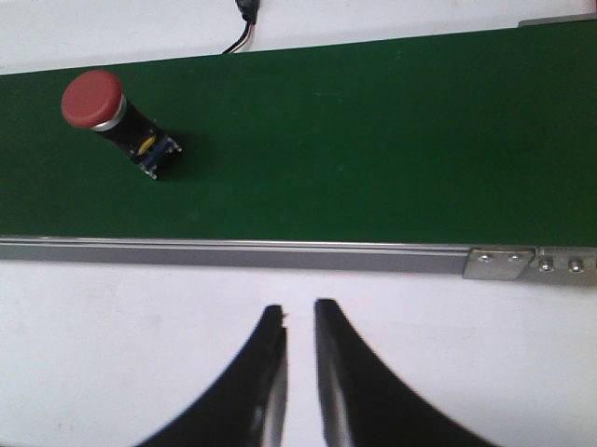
Distance from the end of the fingers to the red button, please.
1) 104 mm
2) 204 mm
2
